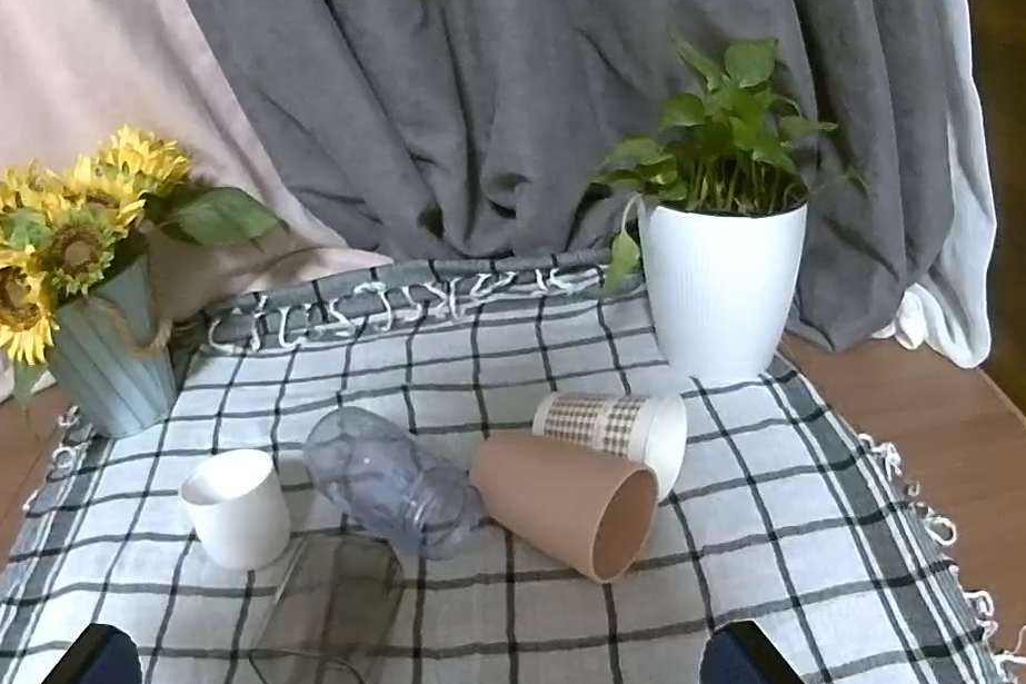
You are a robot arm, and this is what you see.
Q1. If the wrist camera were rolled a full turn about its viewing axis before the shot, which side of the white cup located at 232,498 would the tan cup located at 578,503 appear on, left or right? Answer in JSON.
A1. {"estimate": "right"}

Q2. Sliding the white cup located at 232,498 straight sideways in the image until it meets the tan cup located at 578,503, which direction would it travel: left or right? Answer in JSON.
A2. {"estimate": "right"}

